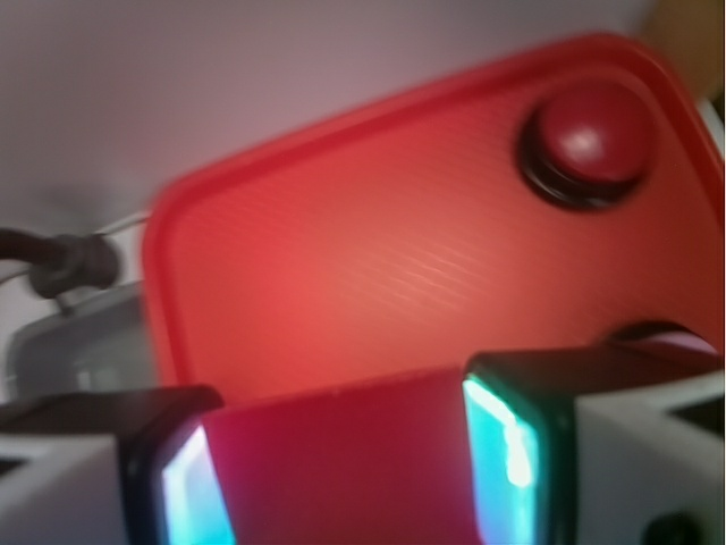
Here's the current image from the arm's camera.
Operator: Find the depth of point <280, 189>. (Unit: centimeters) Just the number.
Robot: 27.4
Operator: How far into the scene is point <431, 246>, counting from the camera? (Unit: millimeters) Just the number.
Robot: 251
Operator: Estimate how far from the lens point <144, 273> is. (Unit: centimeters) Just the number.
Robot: 27.3
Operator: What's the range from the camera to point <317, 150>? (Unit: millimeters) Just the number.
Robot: 268
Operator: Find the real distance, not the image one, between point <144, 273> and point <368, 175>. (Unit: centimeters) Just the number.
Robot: 17.9
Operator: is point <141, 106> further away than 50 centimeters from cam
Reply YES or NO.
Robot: NO
